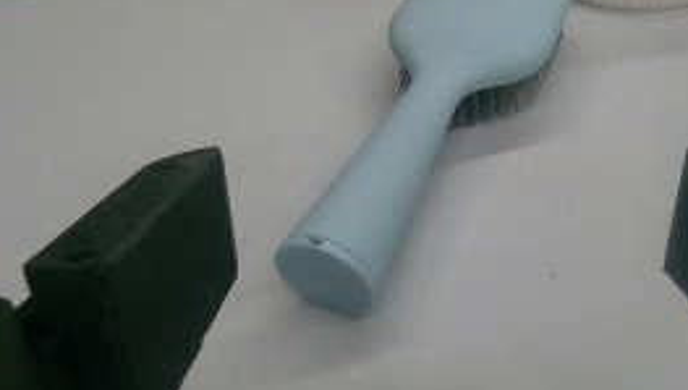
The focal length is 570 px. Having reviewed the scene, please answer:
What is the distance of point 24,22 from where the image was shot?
0.341 metres

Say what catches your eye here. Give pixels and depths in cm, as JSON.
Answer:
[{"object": "hairbrush", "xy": [432, 87], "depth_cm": 20.8}]

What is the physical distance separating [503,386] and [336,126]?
13.5 centimetres

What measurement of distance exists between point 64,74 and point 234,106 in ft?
0.297

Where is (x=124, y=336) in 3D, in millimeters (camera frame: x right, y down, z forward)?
(-27, 17, 74)

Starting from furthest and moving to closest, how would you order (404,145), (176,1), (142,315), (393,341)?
(176,1)
(404,145)
(393,341)
(142,315)

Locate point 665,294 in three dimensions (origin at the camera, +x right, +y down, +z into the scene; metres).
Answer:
(0.101, 0.031, 0.166)

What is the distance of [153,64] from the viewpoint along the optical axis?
0.978ft

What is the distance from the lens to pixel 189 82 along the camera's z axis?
283 mm

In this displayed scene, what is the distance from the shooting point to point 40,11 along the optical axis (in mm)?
351

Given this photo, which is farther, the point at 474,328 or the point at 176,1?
the point at 176,1

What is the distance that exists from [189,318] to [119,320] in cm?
1.7

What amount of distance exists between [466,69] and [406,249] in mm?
77

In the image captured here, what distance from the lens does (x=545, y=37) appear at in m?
0.229

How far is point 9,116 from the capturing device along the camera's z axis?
26.8cm

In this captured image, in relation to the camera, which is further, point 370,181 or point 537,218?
point 537,218

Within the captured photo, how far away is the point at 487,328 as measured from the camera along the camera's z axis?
16.3cm

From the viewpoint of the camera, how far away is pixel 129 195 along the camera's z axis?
0.291ft
